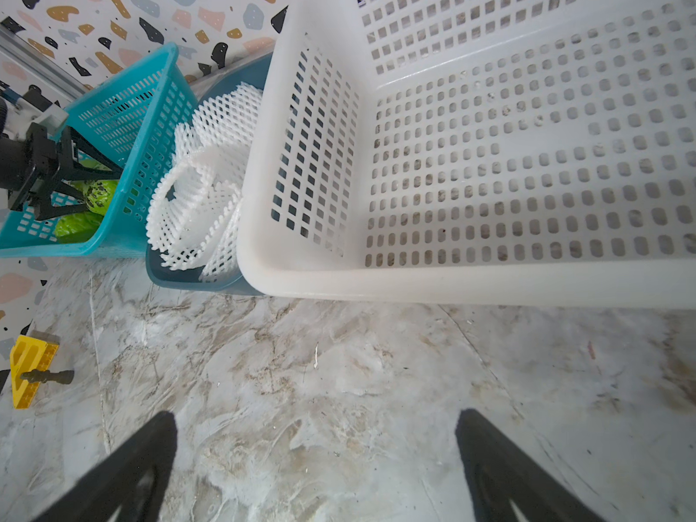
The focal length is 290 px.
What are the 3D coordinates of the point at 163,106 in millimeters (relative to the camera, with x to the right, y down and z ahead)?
(-215, -168, 318)

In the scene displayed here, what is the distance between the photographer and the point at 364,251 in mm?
251

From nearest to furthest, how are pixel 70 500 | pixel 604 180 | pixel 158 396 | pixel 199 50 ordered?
1. pixel 70 500
2. pixel 604 180
3. pixel 158 396
4. pixel 199 50

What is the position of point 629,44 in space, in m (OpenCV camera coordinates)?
(0.190, -0.138, 0.220)

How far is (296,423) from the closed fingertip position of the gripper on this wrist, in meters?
0.16

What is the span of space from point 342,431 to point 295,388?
0.164ft

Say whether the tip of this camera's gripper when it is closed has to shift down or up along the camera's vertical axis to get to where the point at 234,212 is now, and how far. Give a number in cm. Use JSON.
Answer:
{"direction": "up", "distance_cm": 8.6}

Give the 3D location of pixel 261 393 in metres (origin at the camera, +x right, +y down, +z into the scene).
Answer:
(-0.078, 0.109, 0.253)

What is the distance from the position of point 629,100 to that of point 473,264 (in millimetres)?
137

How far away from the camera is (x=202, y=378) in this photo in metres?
0.28

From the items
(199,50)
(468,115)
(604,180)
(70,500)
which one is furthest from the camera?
(199,50)

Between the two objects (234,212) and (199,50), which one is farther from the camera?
(199,50)

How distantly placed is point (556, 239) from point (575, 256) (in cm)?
1.4

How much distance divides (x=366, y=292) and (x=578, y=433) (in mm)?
141

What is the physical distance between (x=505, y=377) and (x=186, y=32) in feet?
2.04

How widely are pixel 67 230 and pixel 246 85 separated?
34.8 centimetres

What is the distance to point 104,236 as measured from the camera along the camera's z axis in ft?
0.84

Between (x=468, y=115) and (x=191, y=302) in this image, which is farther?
(x=191, y=302)

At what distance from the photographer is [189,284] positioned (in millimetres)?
238

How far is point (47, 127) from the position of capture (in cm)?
32.1

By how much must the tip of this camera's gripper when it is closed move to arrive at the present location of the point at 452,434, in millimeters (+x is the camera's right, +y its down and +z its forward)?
(74, 51, 96)

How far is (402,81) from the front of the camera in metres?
0.29

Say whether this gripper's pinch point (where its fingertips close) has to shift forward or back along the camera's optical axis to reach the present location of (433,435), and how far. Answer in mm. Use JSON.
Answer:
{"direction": "forward", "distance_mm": 100}

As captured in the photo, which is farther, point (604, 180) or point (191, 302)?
point (191, 302)

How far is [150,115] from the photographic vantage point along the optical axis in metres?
0.29

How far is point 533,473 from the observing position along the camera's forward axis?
0.237ft

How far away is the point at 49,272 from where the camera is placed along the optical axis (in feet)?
1.85
